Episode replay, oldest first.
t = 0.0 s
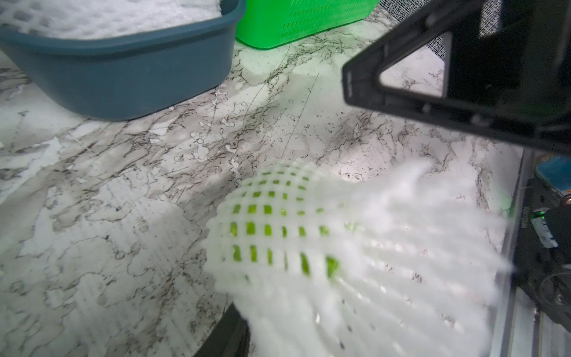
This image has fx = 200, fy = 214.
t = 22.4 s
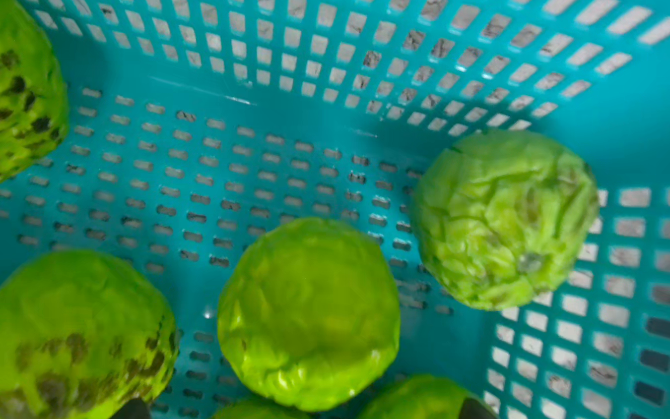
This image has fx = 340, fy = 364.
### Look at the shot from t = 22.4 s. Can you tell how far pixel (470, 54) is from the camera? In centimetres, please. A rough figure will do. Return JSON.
{"result_cm": 14}

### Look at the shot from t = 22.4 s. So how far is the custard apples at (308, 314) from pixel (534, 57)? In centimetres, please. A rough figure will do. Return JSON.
{"result_cm": 11}

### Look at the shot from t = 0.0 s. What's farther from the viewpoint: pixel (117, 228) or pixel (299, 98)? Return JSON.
{"result": "pixel (299, 98)"}

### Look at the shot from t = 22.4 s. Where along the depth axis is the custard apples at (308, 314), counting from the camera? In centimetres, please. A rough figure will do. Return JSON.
{"result_cm": 11}

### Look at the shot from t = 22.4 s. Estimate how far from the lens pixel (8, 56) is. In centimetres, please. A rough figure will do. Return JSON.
{"result_cm": 10}

